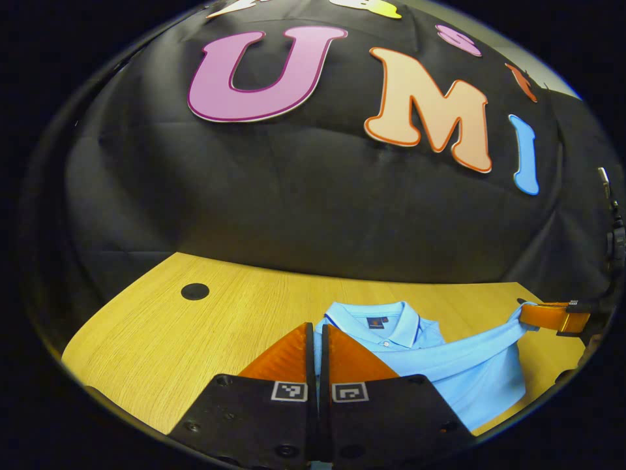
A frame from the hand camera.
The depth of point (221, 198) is 36.3cm.
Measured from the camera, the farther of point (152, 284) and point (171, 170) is point (171, 170).
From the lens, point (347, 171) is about 34.7cm away.
